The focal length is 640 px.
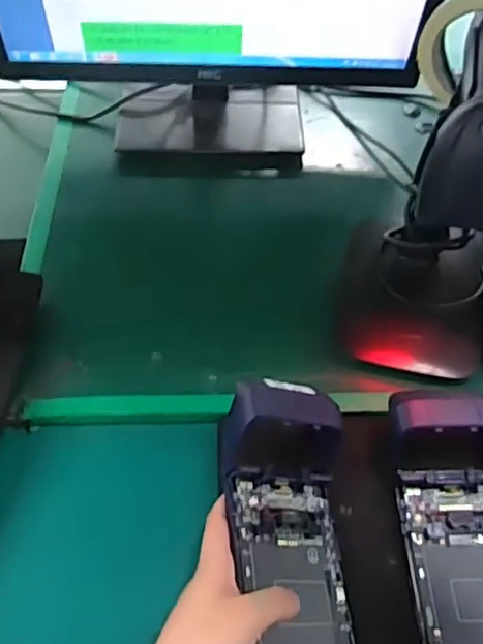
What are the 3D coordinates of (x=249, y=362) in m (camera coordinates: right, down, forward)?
(0.007, 0.034, 0.540)

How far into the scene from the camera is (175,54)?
0.643 metres

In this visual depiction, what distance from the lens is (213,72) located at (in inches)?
25.94

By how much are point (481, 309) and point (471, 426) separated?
0.133m

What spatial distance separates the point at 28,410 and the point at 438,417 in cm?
30.9

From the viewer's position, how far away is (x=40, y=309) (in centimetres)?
54.9

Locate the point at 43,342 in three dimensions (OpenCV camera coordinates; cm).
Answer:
(-16.5, 1.7, 53.0)

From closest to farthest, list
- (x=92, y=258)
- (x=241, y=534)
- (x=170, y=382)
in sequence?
1. (x=241, y=534)
2. (x=170, y=382)
3. (x=92, y=258)

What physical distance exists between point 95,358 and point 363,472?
23.4 centimetres

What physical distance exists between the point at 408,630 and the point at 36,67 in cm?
63.4

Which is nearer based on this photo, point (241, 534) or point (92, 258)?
point (241, 534)

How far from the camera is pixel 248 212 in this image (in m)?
0.693

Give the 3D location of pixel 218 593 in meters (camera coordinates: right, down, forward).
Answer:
(-0.013, 0.159, 0.378)

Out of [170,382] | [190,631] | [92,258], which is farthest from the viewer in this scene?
[92,258]

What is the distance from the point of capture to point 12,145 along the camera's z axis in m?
0.777

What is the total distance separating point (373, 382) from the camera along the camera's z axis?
522 mm

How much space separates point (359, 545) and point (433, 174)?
26.2 cm

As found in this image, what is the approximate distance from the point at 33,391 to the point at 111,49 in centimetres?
35.9

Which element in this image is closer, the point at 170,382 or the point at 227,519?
the point at 227,519

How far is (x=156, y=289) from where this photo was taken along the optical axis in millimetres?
576

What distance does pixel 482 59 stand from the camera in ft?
1.340

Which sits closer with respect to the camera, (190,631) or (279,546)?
(190,631)

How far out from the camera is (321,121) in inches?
29.62
